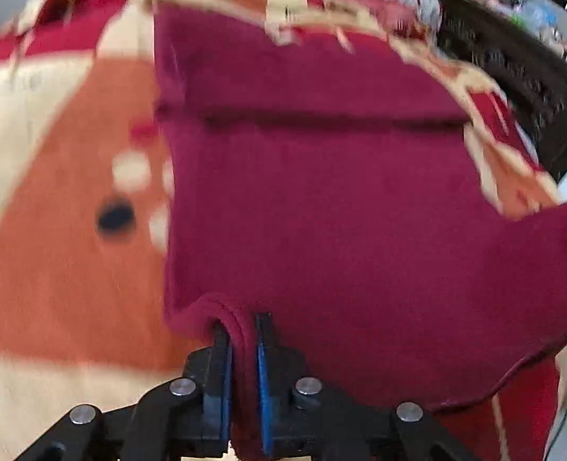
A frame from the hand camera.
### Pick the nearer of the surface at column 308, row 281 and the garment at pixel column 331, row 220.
the surface at column 308, row 281

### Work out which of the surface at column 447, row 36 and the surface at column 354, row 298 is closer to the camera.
the surface at column 354, row 298

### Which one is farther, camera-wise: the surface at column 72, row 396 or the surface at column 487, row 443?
the surface at column 487, row 443

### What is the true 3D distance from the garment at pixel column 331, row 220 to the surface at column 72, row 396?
8.4 inches

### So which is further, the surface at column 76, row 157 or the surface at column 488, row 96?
the surface at column 488, row 96

